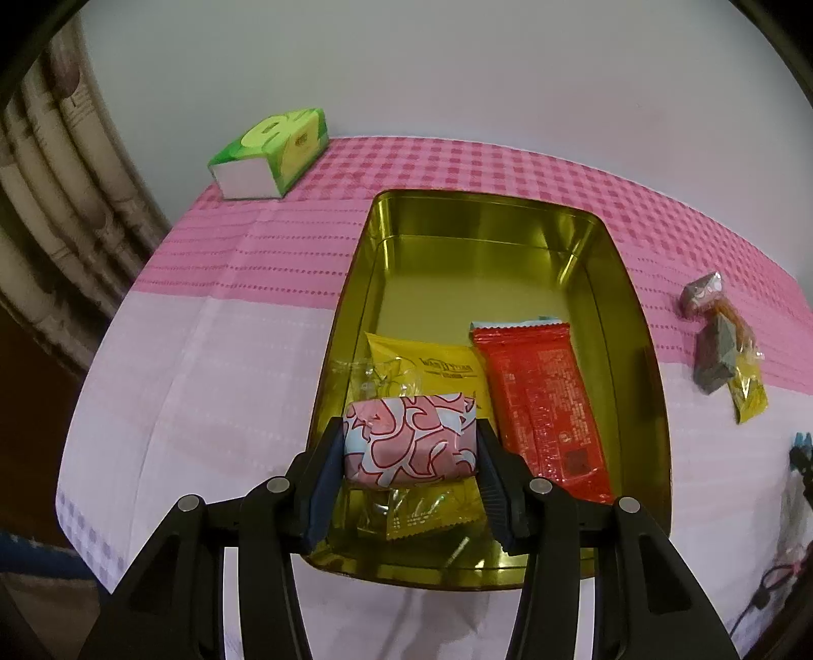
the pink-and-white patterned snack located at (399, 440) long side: 0.05 meters.
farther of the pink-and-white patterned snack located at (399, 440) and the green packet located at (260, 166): The green packet.
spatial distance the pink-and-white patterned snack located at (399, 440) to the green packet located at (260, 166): 0.31 meters.
